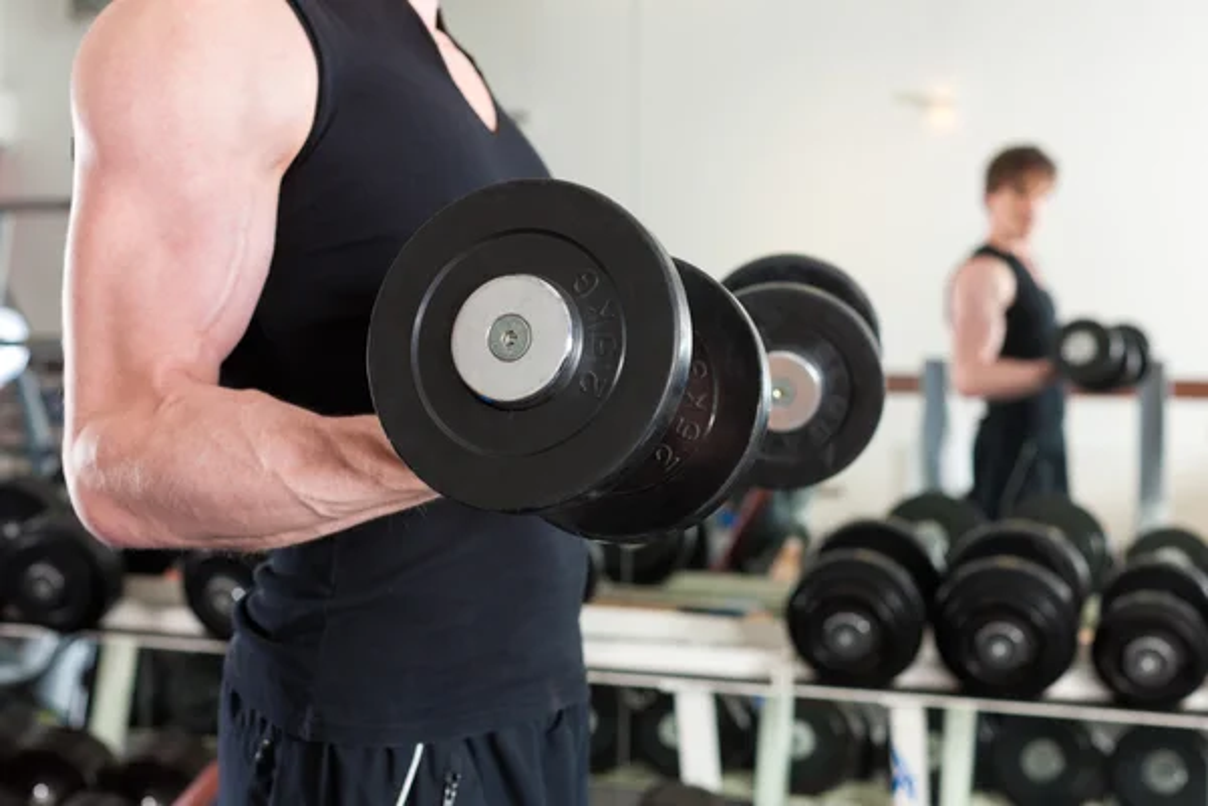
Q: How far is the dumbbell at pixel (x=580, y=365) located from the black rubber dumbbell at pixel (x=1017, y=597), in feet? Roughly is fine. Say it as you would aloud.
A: three feet
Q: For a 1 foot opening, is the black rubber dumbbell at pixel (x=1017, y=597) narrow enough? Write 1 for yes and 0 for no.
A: 1
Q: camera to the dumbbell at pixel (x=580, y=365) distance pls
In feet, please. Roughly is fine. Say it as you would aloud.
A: four feet
